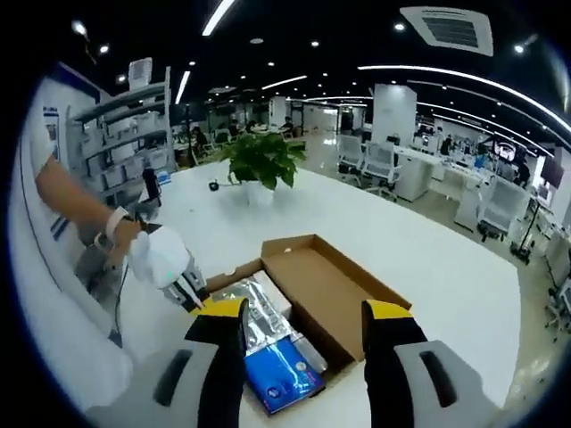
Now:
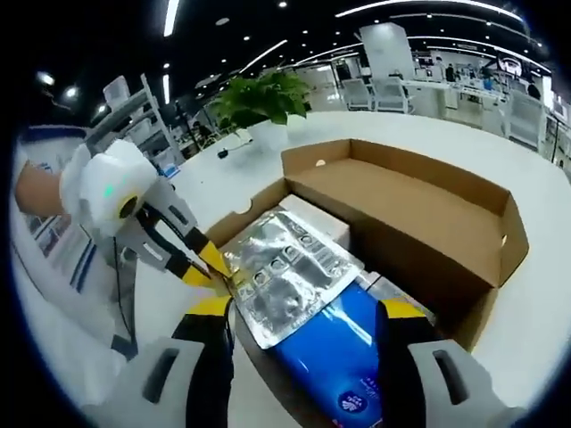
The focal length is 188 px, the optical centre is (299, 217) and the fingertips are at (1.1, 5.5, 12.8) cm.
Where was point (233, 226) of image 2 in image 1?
[221, 281]
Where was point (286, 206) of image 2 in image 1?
[257, 278]
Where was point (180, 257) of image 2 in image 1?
[191, 301]
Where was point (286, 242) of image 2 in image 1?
[254, 305]
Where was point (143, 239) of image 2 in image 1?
[170, 286]
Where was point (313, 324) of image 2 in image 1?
[260, 352]
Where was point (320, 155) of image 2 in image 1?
[289, 245]
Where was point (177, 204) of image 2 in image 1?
[195, 271]
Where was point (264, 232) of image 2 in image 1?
[241, 293]
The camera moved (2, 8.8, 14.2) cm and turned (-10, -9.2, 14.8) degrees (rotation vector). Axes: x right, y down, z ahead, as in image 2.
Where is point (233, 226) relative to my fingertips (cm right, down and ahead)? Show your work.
Match in image 1: (221, 281)
Lens distortion: too large to triangulate
Estimated depth ~ 25.2 cm
Right of the camera ~ -9.3 cm
Down from the camera ~ 1.2 cm
Offset = (right, down, depth) - fingertips = (-9.3, 1.2, 25.2) - (1.1, 5.5, 12.8) = (-10.4, -4.3, 12.4) cm
Between the fingers? no
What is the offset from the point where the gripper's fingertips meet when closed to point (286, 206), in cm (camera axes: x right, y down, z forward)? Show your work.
Match in image 1: (257, 278)
Lens distortion: too large to triangulate
Estimated depth ~ 26.0 cm
Right of the camera = (x - centre x) * depth / focal length = (286 - 299) * 26.0 / 188 = -1.8 cm
Down from the camera = (y - centre y) * depth / focal length = (206 - 217) * 26.0 / 188 = -1.5 cm
Offset = (right, down, depth) - fingertips = (-1.8, -1.5, 26.0) - (1.1, 5.5, 12.8) = (-2.9, -7.0, 13.2) cm
Between the fingers? no
